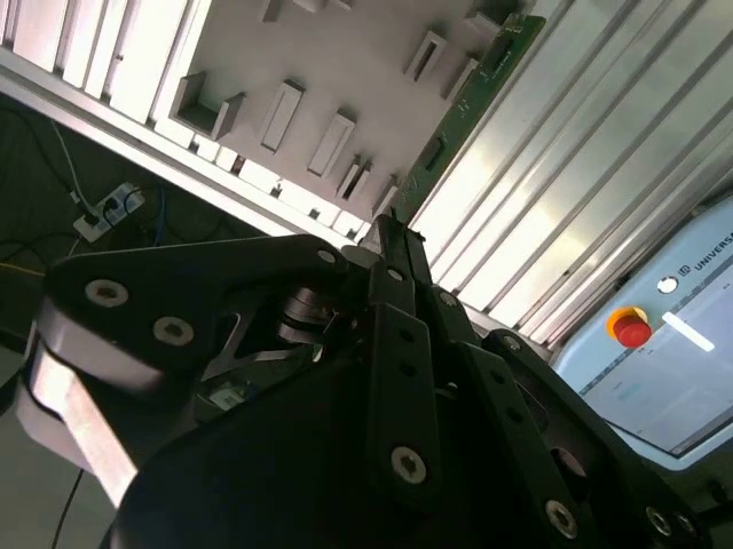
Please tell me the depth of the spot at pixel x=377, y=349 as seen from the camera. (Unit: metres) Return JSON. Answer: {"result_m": 0.087}
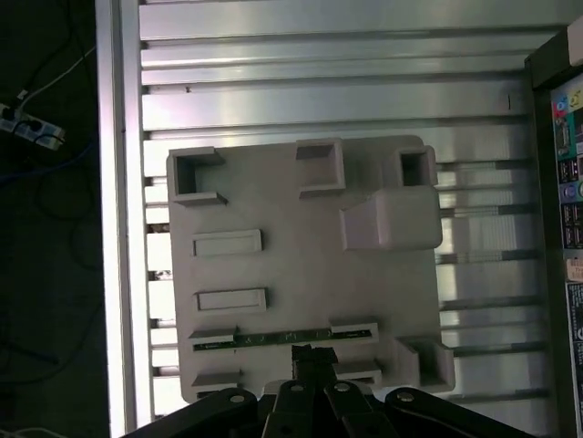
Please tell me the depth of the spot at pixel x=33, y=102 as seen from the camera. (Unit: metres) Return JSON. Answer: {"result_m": 1.127}
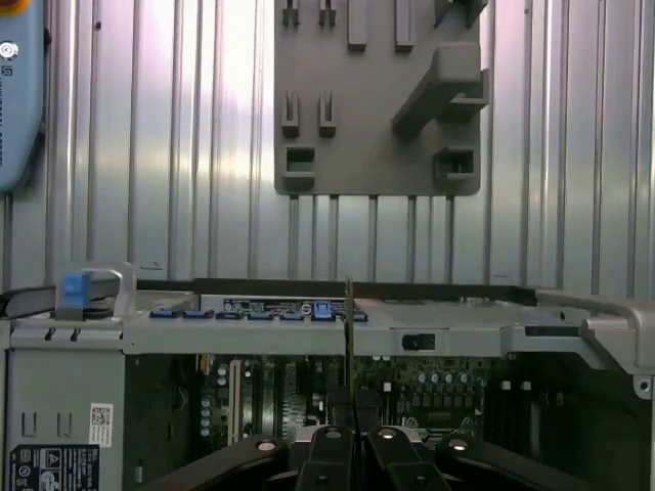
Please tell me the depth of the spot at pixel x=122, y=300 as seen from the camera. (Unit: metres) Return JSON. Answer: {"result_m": 0.258}
